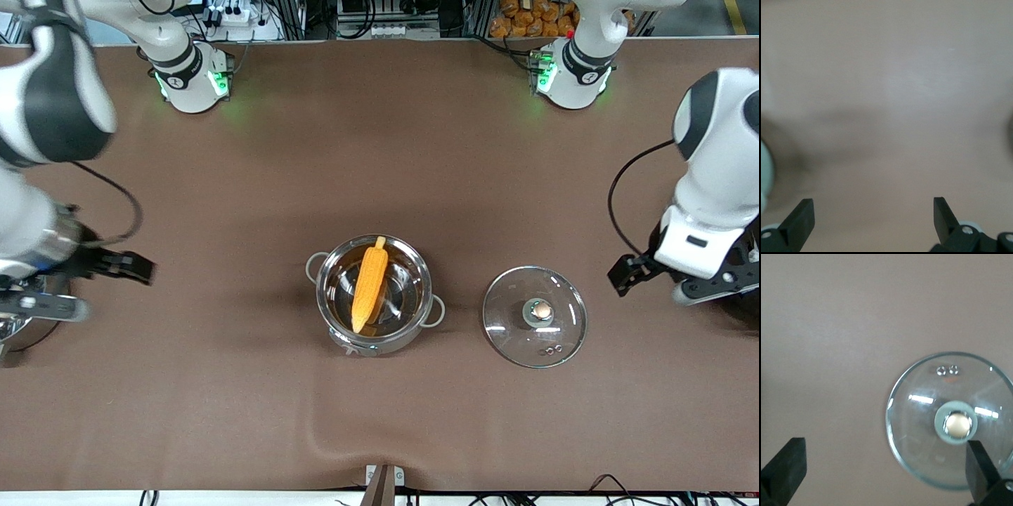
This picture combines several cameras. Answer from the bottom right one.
- the lid near <915, 440> forward separation from fingertips along the gripper's pointing direction (centimetres): 30.8
- lateral correction for the lid near <915, 440> (centimetres): right by 3.1
